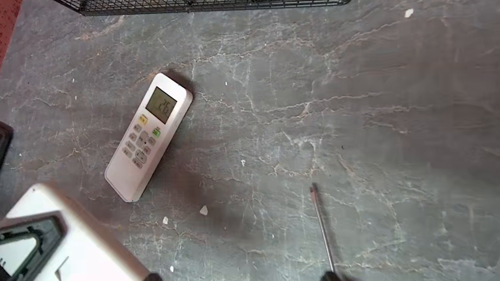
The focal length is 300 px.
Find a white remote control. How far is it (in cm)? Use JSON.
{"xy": [166, 102], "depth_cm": 32.1}
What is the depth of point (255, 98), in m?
0.289
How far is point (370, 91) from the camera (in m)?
0.241
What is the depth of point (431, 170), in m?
0.211
